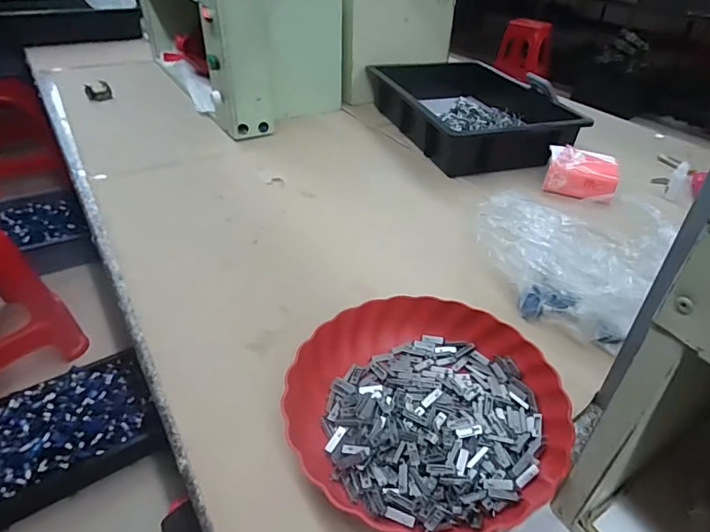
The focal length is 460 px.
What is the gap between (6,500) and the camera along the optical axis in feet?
3.372

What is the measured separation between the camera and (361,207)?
0.743 meters

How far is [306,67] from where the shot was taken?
1.041m

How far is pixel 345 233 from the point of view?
68.6 cm

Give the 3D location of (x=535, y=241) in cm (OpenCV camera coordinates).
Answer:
(21.5, -2.9, 53.0)

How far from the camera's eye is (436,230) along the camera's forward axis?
26.81 inches

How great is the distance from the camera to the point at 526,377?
443 millimetres

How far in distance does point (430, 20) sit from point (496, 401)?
3.235 ft

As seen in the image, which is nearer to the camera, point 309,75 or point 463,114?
point 463,114

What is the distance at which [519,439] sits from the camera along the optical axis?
0.400 meters

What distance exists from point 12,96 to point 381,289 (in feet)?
7.609

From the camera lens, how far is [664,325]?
0.760 feet

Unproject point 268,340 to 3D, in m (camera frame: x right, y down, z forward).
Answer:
(-0.093, 0.081, 0.509)

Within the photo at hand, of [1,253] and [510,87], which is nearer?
[510,87]

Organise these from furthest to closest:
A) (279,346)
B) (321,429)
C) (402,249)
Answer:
(402,249) > (279,346) > (321,429)

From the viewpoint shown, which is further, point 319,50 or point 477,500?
point 319,50

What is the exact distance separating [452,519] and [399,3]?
1.082 meters

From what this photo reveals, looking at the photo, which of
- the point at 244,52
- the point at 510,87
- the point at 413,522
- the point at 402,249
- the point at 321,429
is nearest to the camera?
the point at 413,522

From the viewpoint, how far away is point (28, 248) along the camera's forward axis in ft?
5.758

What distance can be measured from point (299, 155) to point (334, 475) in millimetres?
666

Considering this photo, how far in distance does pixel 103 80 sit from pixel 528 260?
1088 millimetres

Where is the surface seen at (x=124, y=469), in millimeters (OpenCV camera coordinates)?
(-542, 482, 1140)

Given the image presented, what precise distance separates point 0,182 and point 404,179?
2.144 m
